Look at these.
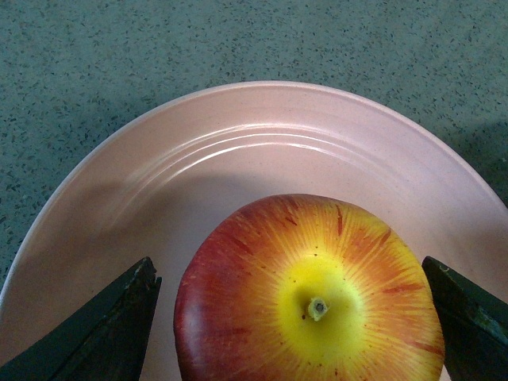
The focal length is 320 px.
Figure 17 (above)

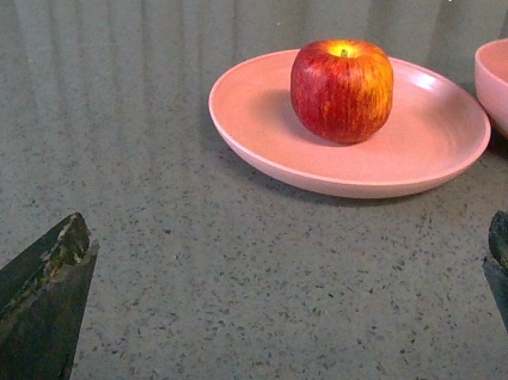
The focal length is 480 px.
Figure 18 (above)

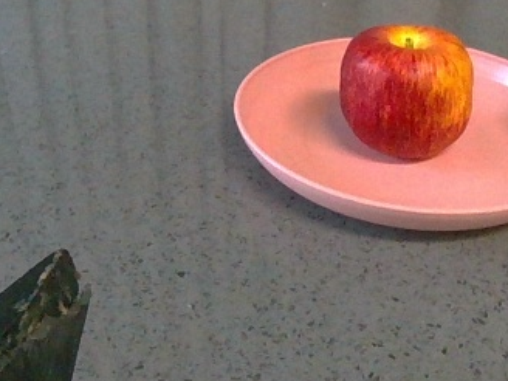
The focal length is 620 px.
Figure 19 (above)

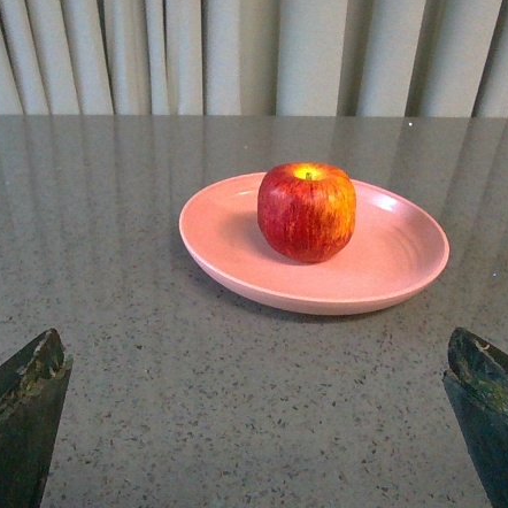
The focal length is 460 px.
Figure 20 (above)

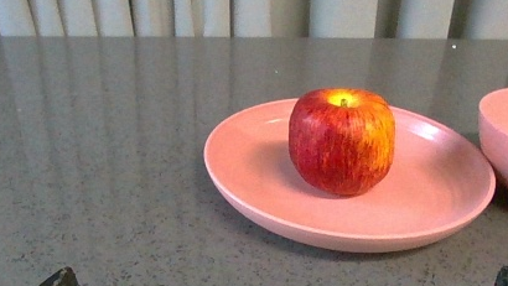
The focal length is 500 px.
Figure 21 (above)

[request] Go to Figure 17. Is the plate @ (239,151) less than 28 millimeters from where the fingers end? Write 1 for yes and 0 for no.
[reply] 0
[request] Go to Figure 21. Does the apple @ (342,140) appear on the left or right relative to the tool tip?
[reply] That's right.
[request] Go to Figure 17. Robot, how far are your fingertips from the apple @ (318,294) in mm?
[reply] Looks like 30 millimeters.
